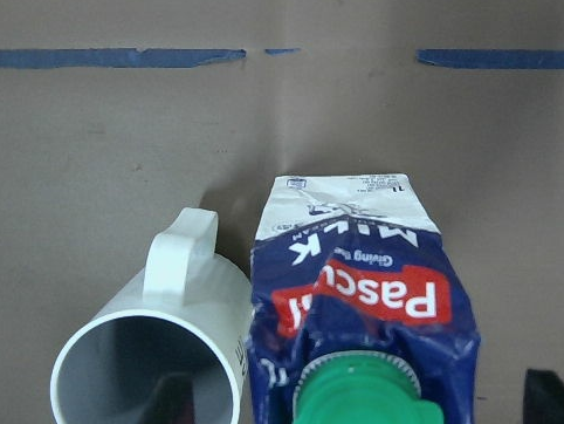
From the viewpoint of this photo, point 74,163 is 0.309 m away.
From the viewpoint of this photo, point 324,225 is 0.184 m away.
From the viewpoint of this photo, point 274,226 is 0.208 m away.
